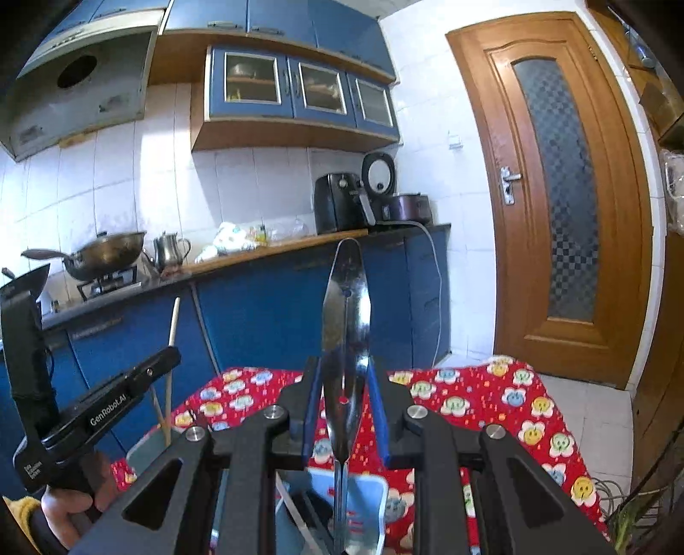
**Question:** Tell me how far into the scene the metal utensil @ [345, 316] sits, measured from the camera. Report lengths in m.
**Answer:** 0.125

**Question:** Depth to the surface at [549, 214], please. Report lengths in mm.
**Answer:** 868

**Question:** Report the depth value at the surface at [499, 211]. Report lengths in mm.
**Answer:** 1053

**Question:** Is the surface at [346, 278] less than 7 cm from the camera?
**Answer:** No

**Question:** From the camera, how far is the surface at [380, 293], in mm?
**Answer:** 1037

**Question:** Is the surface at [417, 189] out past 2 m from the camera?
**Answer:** No

